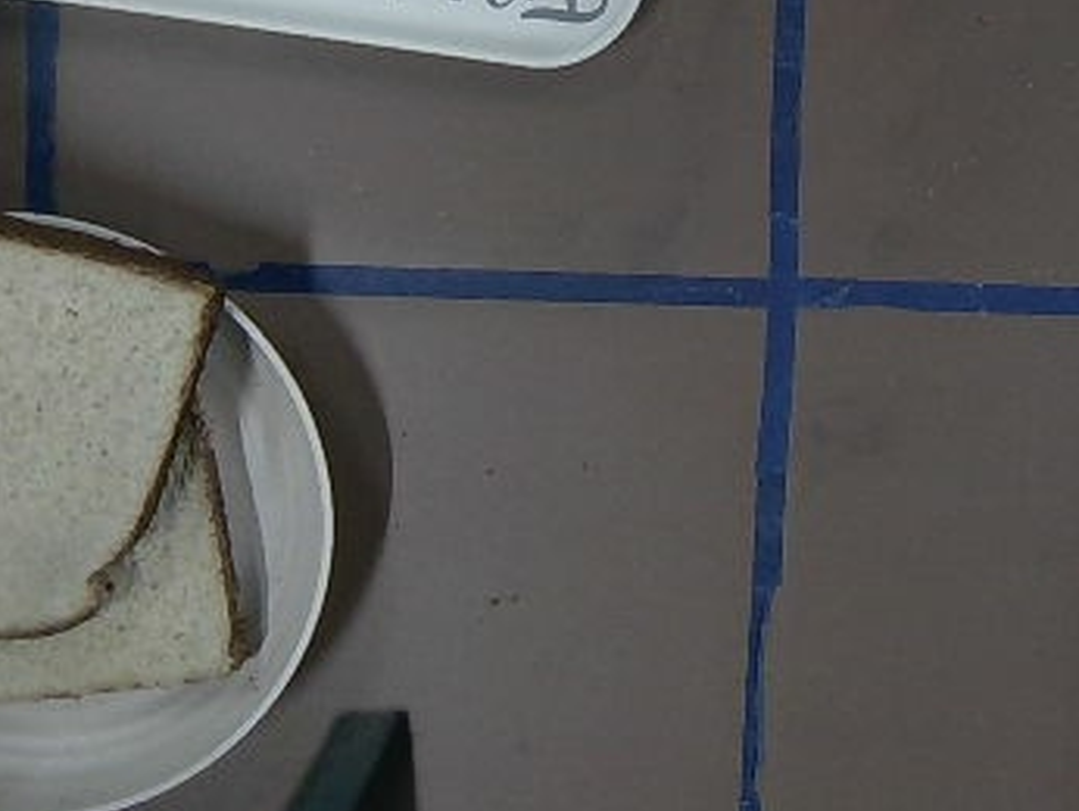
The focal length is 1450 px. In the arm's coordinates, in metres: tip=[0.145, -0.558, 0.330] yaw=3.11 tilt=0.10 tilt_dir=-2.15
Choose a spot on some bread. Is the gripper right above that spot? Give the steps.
Bread: pixel (7, 366)
Spot straight below the gripper: (728, 361)
Gap right in the picture ≈ -0.215 m
Gap up in the picture ≈ 0.011 m
Picture right, in the arm's axes = (cos(yaw), sin(yaw)) = (cos(3.11), sin(3.11)) = (-1.000, 0.032)
Picture up, in the arm's axes = (-sin(yaw), cos(yaw)) = (-0.032, -1.000)
Move = gap right × picture right + gap up × picture up = -0.215 × (-1.000, 0.032) + 0.011 × (-0.032, -1.000) = (0.215, -0.018) m
New position = tip + move = (0.145, -0.558) + (0.215, -0.018) = (0.360, -0.576) m
Length of the move = √(0.215² + (-0.018)²) = 0.216 m
Lined up (within 0.02 m)? 0.216 ≥ 0.02, so no
